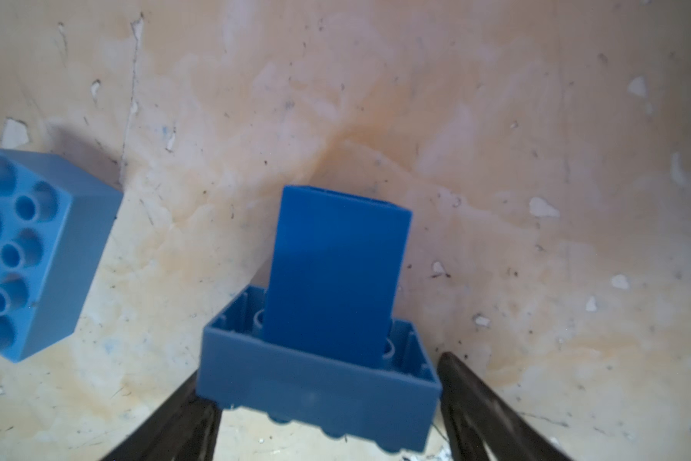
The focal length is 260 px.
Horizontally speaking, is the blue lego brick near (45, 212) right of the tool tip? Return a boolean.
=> False
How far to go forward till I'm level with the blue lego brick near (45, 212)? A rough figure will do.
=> Approx. 1 centimetre.
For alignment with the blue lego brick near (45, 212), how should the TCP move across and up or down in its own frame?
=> Move 3.5 inches left and 2.2 inches up.
